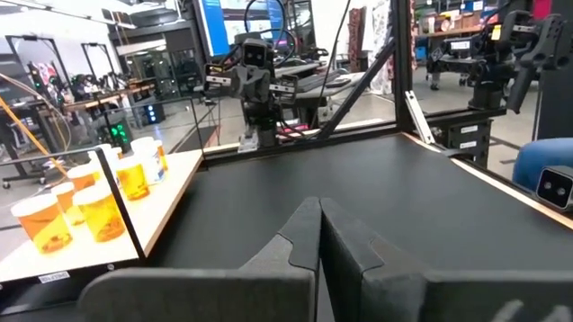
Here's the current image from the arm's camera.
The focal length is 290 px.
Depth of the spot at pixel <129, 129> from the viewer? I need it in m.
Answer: 4.199 meters.
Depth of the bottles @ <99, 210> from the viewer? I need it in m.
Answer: 0.371 meters.
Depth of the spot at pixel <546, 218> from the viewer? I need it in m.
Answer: 0.356 meters.
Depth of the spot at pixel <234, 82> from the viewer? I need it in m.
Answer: 0.560 meters.
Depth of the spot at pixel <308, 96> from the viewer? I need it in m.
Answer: 1.208 meters.
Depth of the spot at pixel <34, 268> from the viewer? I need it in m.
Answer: 0.348 meters.
